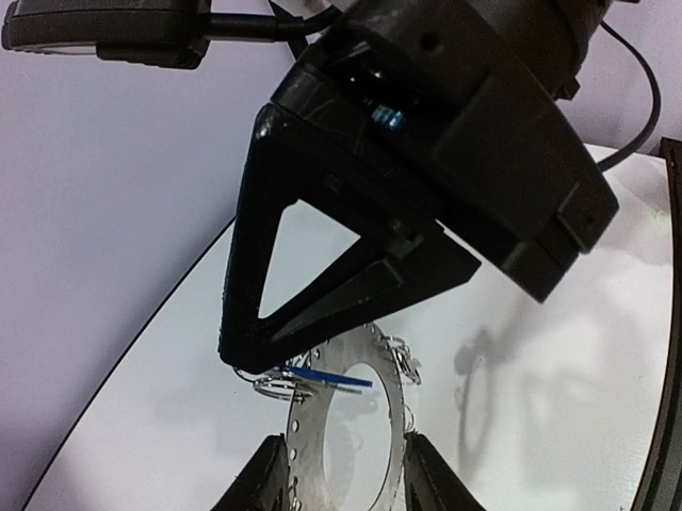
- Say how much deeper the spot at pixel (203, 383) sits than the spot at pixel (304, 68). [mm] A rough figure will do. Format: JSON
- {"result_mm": 381}
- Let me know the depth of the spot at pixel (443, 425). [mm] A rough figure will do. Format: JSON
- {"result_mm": 312}
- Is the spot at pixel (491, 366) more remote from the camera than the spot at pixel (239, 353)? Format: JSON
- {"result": true}
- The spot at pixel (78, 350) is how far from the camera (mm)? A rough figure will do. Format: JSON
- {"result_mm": 500}
